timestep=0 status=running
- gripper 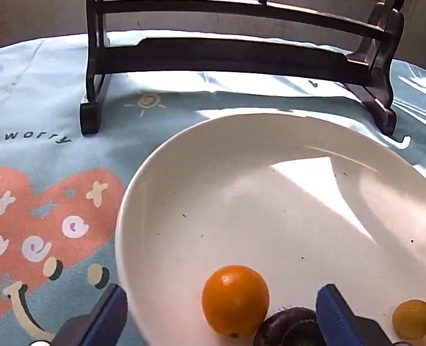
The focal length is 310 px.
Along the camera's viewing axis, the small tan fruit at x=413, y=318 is 14.1 cm out.
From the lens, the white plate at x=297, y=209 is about 22.8 cm away.
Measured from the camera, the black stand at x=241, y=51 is 33.2 cm away.
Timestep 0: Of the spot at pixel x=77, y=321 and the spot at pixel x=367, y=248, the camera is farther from the spot at pixel x=367, y=248.
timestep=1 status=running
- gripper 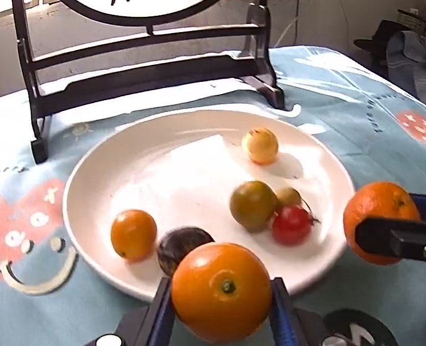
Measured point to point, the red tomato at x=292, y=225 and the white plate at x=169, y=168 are 14.6 cm apart.
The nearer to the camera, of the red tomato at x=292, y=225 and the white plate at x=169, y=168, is the red tomato.
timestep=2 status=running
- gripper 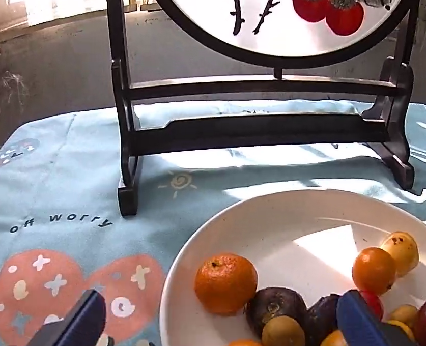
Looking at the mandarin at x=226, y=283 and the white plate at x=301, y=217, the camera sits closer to the mandarin.
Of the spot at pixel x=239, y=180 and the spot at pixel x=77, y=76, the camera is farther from the spot at pixel x=77, y=76.
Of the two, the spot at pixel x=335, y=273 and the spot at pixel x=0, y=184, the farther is the spot at pixel x=0, y=184.
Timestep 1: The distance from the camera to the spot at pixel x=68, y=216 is 22.9 cm.
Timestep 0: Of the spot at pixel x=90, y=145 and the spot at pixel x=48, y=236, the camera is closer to the spot at pixel x=48, y=236.
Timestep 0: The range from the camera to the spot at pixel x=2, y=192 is 19.9 cm.
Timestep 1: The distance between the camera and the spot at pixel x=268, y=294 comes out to 10.2 cm.
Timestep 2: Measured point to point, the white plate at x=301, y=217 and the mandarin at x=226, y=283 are 11.8 cm apart.
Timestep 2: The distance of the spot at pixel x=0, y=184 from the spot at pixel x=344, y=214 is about 41.2 cm.
